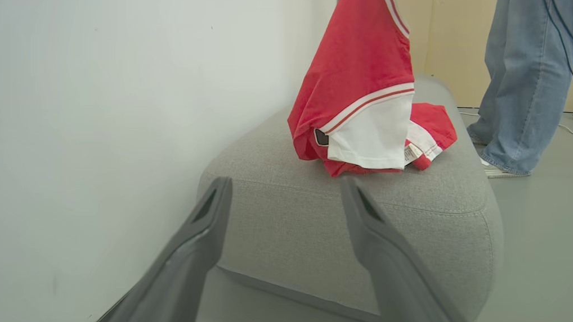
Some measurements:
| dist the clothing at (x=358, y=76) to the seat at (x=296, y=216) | 25.9 cm |
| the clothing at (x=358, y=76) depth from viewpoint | 39.1 cm |
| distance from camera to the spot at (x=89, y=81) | 54.5 cm |
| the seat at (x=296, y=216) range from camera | 49.1 cm |
